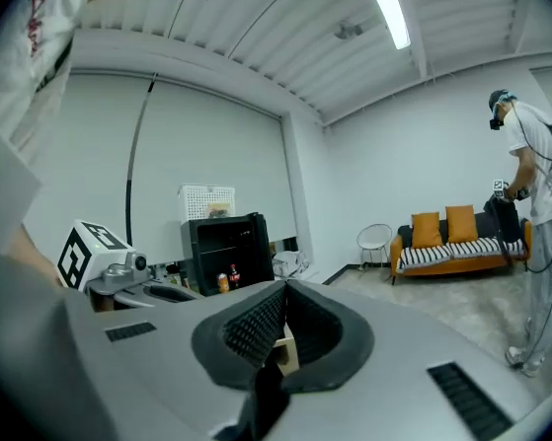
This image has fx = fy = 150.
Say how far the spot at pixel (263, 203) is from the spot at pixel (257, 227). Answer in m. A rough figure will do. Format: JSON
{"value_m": 0.8}
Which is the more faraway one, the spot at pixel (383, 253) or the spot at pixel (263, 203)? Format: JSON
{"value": "spot at pixel (383, 253)"}
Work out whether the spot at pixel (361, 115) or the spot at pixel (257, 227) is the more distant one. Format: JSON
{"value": "spot at pixel (361, 115)"}
